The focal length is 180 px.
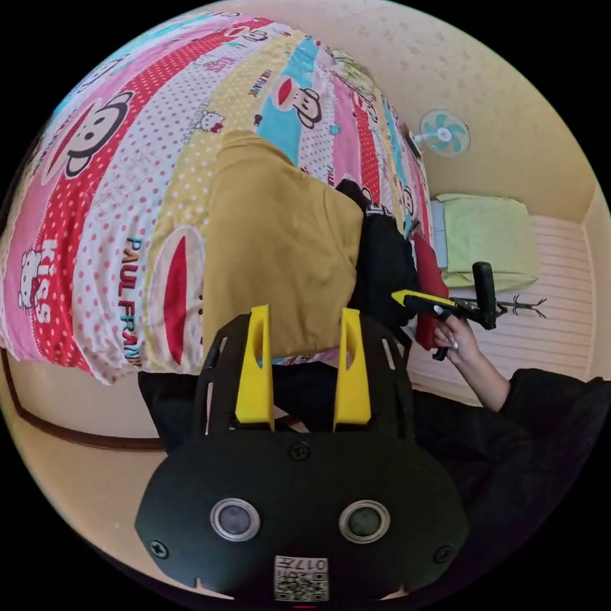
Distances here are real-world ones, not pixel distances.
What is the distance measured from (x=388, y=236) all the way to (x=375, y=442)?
44.5 centimetres

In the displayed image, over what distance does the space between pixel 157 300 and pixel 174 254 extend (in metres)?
0.06

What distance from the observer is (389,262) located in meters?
0.40

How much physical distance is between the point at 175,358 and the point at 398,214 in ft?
2.61

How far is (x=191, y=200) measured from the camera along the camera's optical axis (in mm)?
184

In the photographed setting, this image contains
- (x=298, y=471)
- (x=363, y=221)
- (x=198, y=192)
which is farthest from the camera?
(x=363, y=221)

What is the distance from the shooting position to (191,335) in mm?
201

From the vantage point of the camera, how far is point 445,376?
73.69 inches

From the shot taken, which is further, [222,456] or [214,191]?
[214,191]

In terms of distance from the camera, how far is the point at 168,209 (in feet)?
0.55

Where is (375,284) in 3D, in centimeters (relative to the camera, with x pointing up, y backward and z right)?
(5.7, -37.2, 14.5)

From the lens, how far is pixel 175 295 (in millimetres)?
185

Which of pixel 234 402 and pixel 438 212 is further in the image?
pixel 438 212

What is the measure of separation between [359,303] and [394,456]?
1.104 feet

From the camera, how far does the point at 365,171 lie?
0.44 meters

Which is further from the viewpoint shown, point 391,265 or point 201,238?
point 391,265

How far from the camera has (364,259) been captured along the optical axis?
365 millimetres

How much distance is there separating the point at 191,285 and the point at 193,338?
0.07m

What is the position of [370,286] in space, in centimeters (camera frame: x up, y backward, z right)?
(5.3, -36.7, 13.2)

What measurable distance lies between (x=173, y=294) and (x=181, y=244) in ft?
0.21

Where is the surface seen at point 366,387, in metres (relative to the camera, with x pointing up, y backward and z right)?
(-0.033, -0.072, 0.025)

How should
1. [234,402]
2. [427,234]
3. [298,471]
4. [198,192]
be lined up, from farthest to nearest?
[427,234]
[198,192]
[234,402]
[298,471]

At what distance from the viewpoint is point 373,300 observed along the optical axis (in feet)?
1.22
